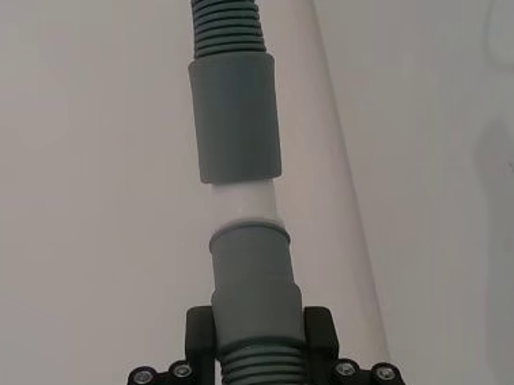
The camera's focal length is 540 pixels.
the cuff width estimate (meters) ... 0.026
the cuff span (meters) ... 0.040
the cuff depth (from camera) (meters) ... 0.166
